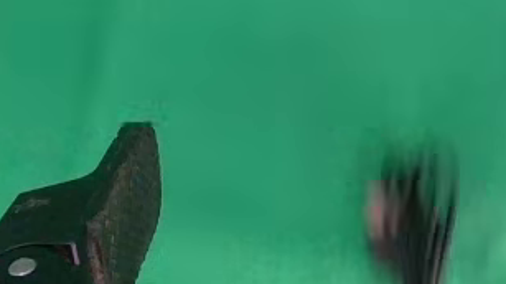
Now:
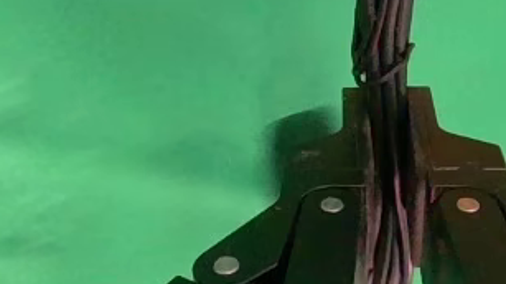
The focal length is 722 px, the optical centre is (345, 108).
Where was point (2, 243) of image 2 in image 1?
out of view
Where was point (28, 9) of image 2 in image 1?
out of view
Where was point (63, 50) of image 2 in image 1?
out of view
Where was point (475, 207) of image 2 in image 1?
on the gripper
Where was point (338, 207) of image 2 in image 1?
on the gripper
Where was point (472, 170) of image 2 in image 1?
on the gripper
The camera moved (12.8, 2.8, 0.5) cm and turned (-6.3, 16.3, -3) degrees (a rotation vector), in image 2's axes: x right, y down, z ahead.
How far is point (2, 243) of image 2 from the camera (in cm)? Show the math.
Match in image 1: out of view, so can't triangulate
Depth ≈ 29.3 cm
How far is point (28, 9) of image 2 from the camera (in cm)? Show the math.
Match in image 1: out of view, so can't triangulate
Depth ≈ 28.4 cm
